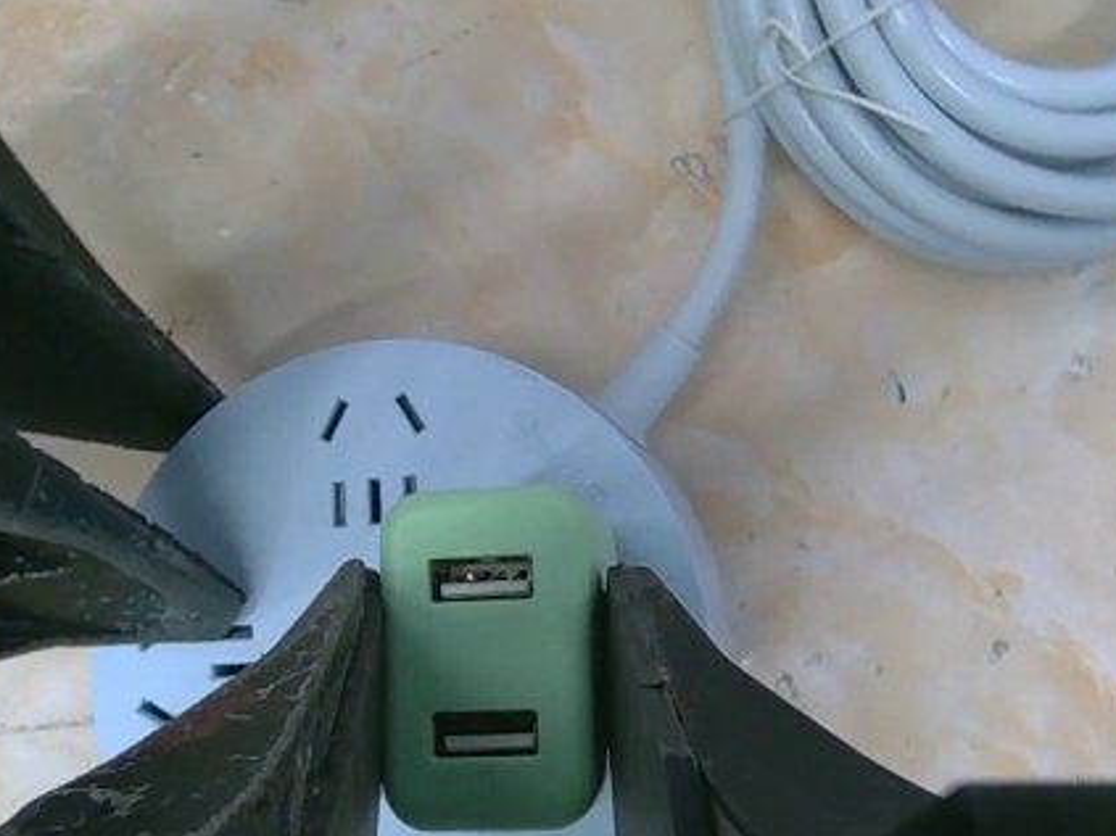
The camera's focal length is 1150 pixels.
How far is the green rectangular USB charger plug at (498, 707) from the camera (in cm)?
12.9
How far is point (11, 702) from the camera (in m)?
0.227
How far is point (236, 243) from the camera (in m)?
0.226
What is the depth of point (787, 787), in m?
0.076
